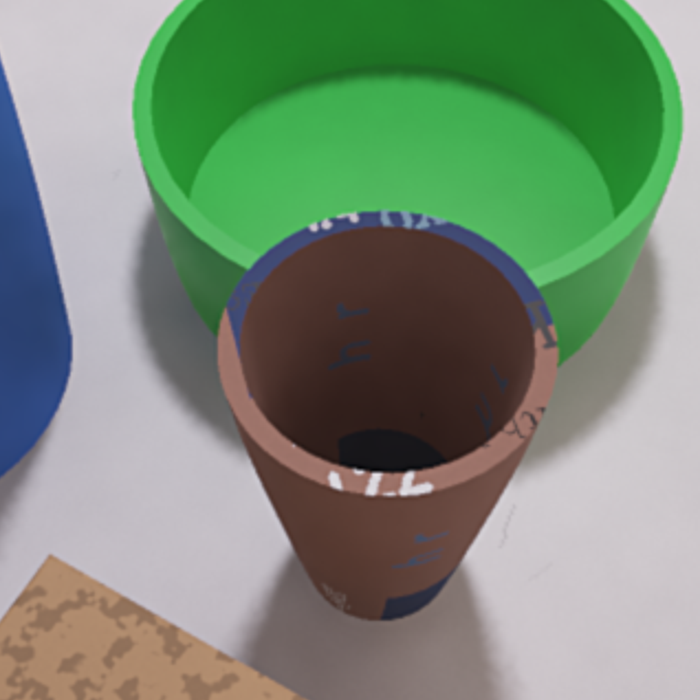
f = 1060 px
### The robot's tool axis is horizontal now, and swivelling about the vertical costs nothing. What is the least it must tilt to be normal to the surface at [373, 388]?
8°.

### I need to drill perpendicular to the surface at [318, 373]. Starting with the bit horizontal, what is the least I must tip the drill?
7°.

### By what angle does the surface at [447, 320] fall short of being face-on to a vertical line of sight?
84°.

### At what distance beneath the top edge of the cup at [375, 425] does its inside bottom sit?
8 centimeters.

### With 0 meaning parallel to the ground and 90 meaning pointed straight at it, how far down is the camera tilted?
57°.

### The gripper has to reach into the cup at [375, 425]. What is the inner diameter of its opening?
5 centimeters.

